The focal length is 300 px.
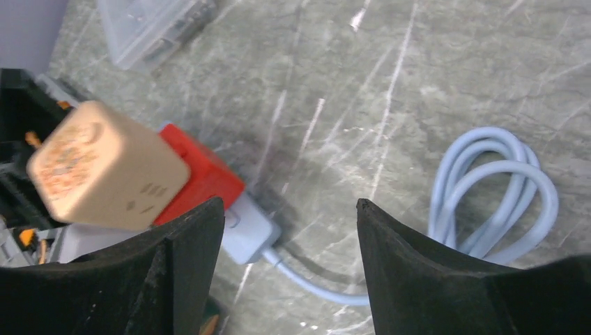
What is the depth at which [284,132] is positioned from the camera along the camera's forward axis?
279mm

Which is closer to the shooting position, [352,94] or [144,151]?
[144,151]

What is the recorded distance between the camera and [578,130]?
183 mm

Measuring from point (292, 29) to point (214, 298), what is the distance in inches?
10.78

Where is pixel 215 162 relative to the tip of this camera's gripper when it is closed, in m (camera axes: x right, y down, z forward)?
(-0.059, -0.022, 0.078)

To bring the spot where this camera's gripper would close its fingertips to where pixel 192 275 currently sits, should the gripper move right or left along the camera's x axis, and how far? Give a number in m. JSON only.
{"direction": "left", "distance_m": 0.032}

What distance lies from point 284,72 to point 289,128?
5.4cm

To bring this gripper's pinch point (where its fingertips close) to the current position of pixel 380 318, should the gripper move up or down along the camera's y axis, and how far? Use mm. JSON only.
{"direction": "down", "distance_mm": 33}

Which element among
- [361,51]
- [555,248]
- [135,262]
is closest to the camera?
[135,262]

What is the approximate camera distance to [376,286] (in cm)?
10.7

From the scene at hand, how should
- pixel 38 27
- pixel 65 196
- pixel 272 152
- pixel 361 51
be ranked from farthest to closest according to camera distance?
1. pixel 38 27
2. pixel 272 152
3. pixel 361 51
4. pixel 65 196

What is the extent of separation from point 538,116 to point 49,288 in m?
0.246

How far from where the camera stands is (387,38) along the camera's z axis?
24.1cm

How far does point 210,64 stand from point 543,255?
0.332 metres

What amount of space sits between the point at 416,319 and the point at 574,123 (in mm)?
191

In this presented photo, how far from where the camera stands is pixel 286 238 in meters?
0.270

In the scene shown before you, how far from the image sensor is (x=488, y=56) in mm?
207

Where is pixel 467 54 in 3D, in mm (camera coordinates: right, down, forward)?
(119, -79, 214)

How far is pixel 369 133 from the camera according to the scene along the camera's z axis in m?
0.243

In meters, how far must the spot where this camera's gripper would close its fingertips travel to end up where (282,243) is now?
0.133

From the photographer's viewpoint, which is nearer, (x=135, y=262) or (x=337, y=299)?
(x=135, y=262)

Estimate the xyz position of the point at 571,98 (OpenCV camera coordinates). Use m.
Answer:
(0.167, -0.042, 0.185)

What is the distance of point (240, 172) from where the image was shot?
0.983ft

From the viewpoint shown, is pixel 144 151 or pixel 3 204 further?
pixel 3 204

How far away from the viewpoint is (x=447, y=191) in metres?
0.197

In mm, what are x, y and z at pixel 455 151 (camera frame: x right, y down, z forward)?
(102, -9, 200)

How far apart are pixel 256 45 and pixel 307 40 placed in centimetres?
5.8
